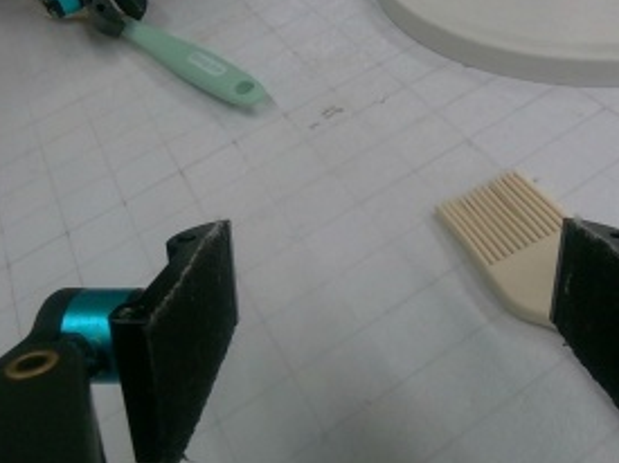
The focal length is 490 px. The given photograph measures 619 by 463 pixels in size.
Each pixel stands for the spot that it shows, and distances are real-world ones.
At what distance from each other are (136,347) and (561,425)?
103 millimetres

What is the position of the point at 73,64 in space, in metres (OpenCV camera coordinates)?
(-0.122, -0.087, 0.262)

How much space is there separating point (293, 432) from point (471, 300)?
0.204ft

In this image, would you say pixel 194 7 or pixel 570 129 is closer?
pixel 570 129

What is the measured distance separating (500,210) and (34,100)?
0.23 metres

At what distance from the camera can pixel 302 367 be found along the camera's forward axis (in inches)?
5.53

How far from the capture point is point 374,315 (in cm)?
14.5

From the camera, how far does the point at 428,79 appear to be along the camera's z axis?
19.7 centimetres

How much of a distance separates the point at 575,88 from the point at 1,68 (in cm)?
28.5

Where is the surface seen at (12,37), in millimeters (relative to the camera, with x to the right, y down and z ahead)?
(-170, -112, 293)

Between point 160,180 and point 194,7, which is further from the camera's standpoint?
point 194,7

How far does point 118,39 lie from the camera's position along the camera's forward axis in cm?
26.6

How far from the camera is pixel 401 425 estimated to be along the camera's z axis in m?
0.12

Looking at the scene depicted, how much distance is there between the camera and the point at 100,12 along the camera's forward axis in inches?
9.46

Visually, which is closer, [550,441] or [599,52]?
[550,441]

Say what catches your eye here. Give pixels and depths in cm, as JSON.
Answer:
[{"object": "green utensil", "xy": [201, 68], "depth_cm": 22.1}, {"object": "cream brush", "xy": [503, 219], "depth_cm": 14.6}]

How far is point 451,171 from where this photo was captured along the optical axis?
16.8 cm

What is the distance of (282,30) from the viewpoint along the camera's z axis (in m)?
0.24
